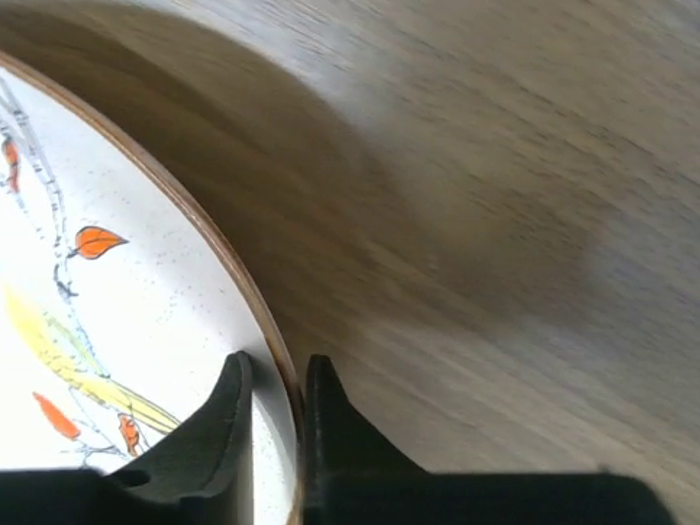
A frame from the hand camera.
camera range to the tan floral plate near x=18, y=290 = 18.5 cm
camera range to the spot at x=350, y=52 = 12.7 cm
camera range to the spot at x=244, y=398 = 11.2 cm
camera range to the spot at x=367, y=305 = 15.9 cm
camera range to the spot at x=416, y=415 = 17.3 cm
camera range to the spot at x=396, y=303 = 15.5 cm
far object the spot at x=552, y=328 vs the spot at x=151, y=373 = the spot at x=151, y=373
